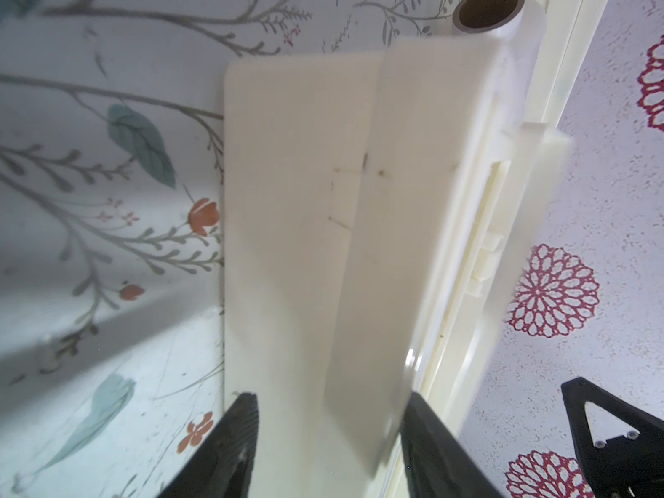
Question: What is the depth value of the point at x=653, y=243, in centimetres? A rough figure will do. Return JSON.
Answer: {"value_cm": 44}

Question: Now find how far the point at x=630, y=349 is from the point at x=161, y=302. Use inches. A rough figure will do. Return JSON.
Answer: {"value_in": 27}

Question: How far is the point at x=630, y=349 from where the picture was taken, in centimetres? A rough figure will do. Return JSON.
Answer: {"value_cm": 47}

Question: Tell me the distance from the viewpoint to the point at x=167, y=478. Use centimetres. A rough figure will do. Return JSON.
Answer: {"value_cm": 12}

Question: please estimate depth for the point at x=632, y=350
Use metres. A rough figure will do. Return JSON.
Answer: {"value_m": 0.47}

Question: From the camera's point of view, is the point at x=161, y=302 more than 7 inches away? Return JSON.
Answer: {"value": false}

